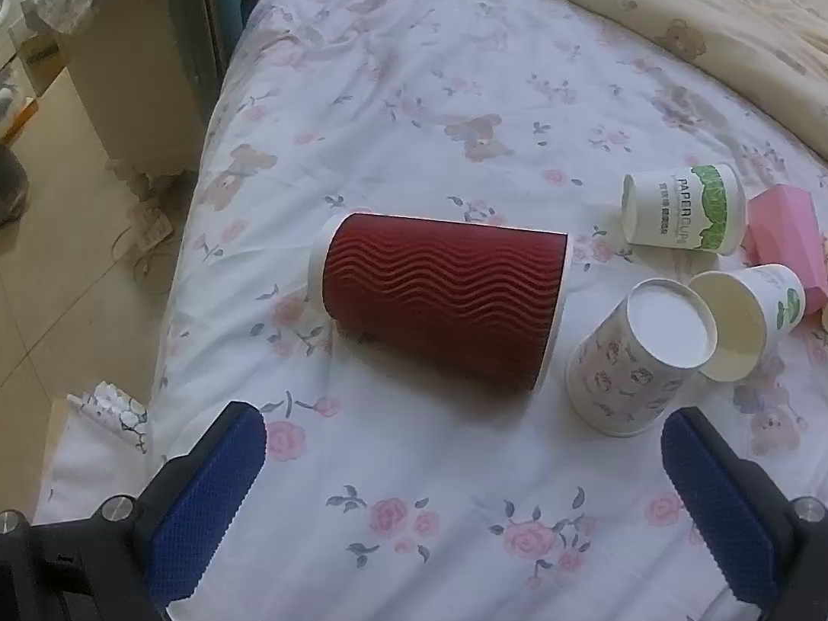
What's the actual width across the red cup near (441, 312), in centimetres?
7.4 cm

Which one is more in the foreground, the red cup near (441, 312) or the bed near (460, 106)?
the red cup

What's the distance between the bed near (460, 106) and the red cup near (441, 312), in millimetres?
256 mm

